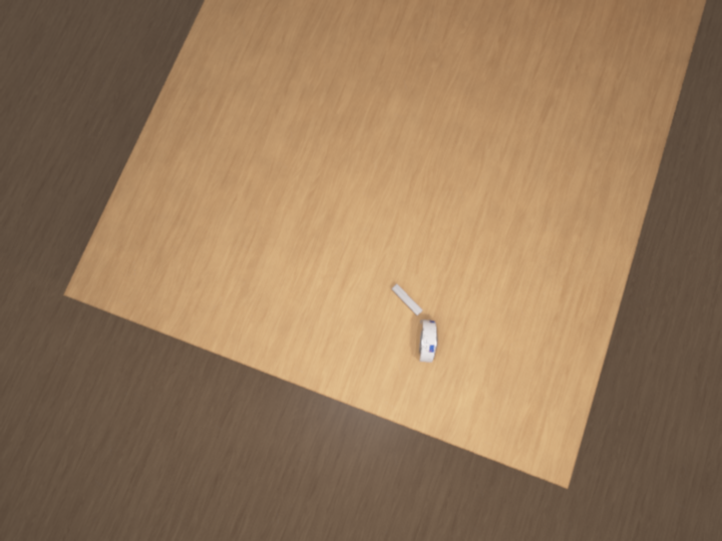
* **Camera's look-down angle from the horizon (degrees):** 80
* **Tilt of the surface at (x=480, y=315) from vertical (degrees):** 90
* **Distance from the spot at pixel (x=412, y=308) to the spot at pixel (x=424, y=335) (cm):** 8.8
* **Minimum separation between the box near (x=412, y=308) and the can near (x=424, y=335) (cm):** 1.5
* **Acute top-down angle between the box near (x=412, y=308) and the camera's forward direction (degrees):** 41
